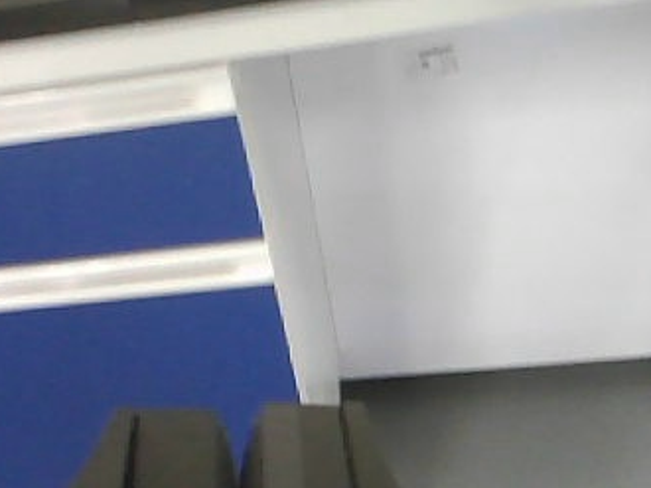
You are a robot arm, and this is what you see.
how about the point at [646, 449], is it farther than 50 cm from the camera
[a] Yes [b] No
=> a
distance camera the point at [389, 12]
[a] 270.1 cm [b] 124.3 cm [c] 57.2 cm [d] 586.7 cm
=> c
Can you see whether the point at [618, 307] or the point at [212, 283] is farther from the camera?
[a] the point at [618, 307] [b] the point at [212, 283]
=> a
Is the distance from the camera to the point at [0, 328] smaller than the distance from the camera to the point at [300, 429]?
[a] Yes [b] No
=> b
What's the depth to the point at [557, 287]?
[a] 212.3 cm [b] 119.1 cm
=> b
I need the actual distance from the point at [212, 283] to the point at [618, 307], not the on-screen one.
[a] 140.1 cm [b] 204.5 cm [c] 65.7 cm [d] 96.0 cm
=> c
